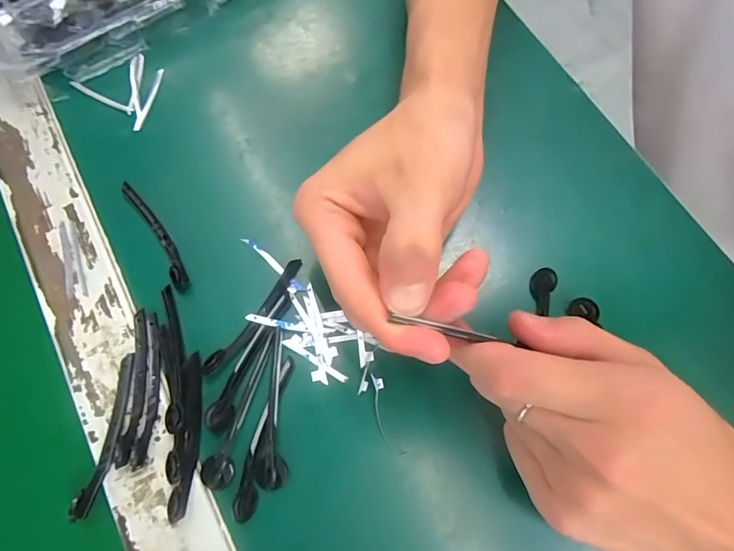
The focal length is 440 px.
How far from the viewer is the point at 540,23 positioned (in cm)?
135.4

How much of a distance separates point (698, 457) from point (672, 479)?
0.014 meters

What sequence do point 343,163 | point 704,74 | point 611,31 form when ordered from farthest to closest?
point 611,31
point 704,74
point 343,163

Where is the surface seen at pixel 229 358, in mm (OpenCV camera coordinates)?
(-69, 41, 220)

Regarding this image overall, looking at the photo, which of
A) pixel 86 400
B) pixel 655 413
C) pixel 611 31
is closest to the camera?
pixel 655 413

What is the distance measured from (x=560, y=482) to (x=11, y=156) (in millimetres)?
327

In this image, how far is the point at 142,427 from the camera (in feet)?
0.676

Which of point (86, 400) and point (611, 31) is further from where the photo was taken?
point (611, 31)

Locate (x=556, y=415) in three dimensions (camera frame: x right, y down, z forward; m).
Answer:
(0.068, 0.050, 0.158)

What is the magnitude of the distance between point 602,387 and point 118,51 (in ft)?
1.085

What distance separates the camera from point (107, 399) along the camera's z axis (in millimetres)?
214

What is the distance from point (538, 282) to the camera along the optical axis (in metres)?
0.236

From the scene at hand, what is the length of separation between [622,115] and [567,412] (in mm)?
1319

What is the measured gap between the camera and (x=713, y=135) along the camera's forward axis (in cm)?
27.8

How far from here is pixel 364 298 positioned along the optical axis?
168 millimetres

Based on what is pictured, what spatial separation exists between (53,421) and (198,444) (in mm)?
819

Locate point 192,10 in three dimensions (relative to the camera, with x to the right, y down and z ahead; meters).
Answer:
(-0.115, -0.174, 0.289)

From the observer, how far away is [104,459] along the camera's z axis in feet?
0.661

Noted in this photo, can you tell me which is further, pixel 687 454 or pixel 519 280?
pixel 519 280

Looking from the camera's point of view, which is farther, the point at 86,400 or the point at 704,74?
the point at 704,74

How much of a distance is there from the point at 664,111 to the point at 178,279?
0.332 metres

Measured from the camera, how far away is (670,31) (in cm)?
27.1

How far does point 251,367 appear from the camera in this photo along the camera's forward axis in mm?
218
